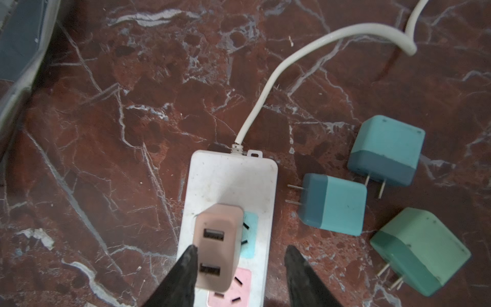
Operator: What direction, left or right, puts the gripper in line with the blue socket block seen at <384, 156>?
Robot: right
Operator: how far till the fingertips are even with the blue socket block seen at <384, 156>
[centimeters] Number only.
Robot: 6.3
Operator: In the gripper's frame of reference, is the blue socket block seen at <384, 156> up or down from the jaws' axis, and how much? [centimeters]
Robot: up: 2.4
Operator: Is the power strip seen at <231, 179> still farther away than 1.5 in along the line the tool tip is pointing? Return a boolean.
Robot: True
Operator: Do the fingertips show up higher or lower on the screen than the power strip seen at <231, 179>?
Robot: Lower
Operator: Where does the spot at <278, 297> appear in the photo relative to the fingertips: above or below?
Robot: Below
